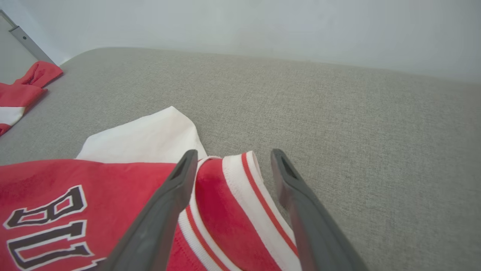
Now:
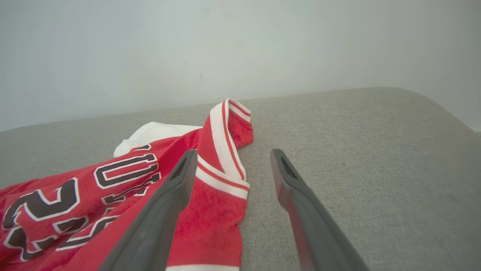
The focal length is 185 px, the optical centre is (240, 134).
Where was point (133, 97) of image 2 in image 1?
[233, 41]
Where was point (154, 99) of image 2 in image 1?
[256, 48]
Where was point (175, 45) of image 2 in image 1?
out of view
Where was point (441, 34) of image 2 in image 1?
out of view
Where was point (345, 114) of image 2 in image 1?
out of view
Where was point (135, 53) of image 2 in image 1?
out of view
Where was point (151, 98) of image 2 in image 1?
[253, 46]
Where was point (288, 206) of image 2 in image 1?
on the gripper
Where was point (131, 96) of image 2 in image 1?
[231, 39]
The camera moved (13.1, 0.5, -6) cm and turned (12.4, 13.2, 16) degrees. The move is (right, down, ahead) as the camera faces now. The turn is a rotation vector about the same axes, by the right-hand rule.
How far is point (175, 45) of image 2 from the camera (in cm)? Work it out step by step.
Same point in image 1: out of view, so can't triangulate
Estimated depth ≈ 40.7 cm
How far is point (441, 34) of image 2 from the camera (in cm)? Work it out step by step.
Same point in image 1: out of view, so can't triangulate
Estimated depth ≈ 39.0 cm
